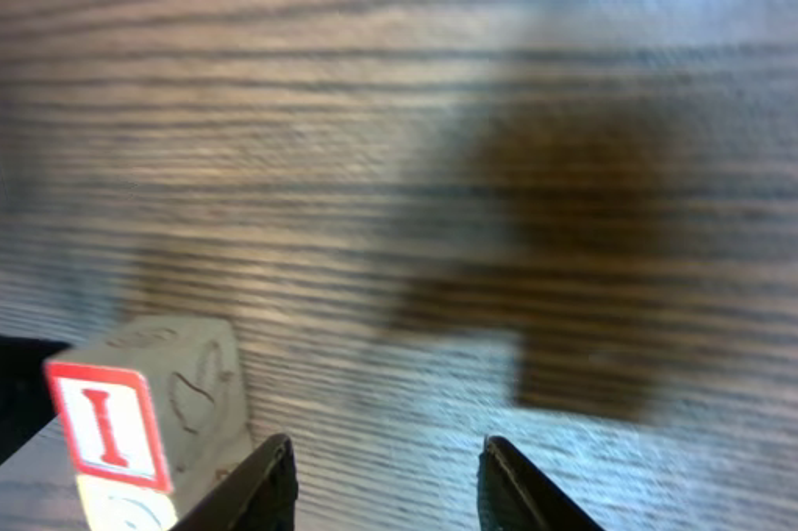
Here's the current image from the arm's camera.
How far should you strafe to line up with the pale wooden block at pixel (147, 384)? Measure in inches. Answer: Left: 1.9 in
Ignoring left-right and up-down, how far ahead of the fingers along the tool axis is the pale wooden block at pixel (147, 384)? Measure in inches. Answer: 0.6 in
